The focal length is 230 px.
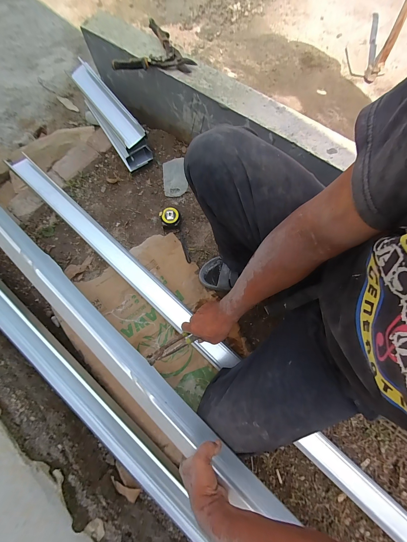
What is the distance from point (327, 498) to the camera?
60.3 centimetres

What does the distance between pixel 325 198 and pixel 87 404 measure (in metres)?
0.686

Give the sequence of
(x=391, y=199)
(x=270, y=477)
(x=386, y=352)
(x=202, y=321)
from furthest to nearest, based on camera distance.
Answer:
(x=270, y=477) → (x=202, y=321) → (x=386, y=352) → (x=391, y=199)

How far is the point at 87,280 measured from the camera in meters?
0.748

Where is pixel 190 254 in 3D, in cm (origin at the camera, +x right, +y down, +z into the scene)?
(-4.5, -5.7, 78.1)

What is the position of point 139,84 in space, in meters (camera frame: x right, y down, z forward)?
(-0.211, -0.615, 0.759)

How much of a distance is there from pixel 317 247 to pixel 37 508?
66.5cm

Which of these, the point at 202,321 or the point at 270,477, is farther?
the point at 270,477

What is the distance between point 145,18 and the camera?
146.6 centimetres

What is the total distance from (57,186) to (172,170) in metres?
0.409

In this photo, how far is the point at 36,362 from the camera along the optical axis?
591 millimetres

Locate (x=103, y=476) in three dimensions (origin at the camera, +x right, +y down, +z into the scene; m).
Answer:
(-0.250, 0.512, 0.575)

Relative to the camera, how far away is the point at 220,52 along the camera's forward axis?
1.289 metres

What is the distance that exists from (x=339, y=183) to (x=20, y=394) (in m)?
0.772

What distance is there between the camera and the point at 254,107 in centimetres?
60.8

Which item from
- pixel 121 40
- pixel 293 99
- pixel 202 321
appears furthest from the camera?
pixel 293 99

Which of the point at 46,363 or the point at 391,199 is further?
the point at 46,363

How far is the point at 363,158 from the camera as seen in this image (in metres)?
0.225

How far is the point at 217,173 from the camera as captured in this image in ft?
1.181

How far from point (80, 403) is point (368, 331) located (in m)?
0.649

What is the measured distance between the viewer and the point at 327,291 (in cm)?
34.8

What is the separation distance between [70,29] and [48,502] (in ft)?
7.244

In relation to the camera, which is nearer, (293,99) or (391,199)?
(391,199)
